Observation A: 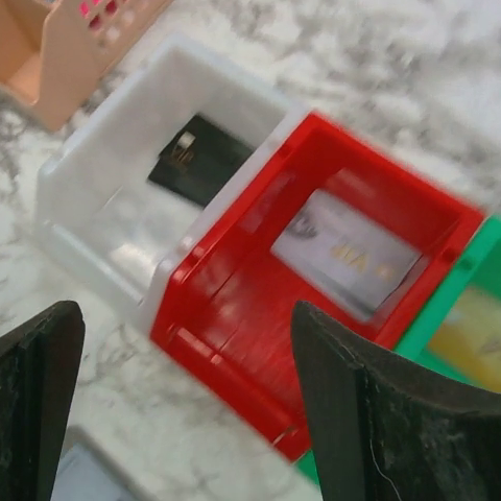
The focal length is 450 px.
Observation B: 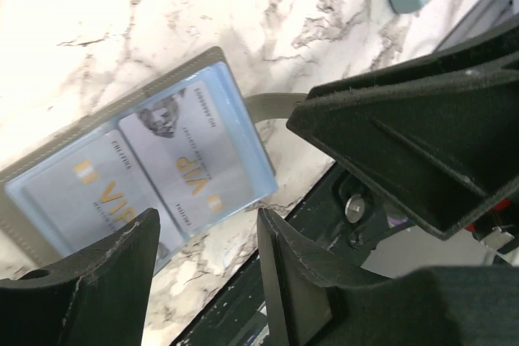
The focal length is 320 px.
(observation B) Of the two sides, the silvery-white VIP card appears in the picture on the left.
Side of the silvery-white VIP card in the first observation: right.
